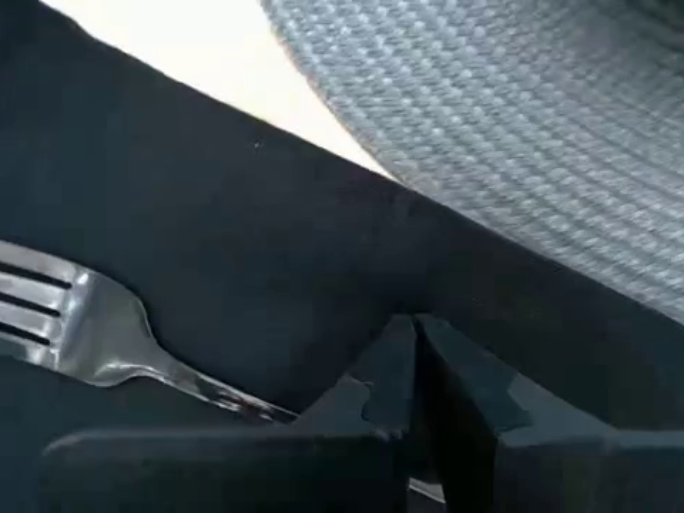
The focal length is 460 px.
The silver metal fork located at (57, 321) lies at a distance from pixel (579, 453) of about 11.5 cm.
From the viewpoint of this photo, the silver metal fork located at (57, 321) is 11.2 cm away.
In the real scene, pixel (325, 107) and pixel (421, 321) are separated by 5.9 cm, point to point.
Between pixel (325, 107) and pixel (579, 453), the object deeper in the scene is pixel (325, 107).
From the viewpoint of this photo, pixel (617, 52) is 11.4 cm away.
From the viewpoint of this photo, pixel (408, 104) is 11.4 cm away.
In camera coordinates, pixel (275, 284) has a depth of 11.1 cm.
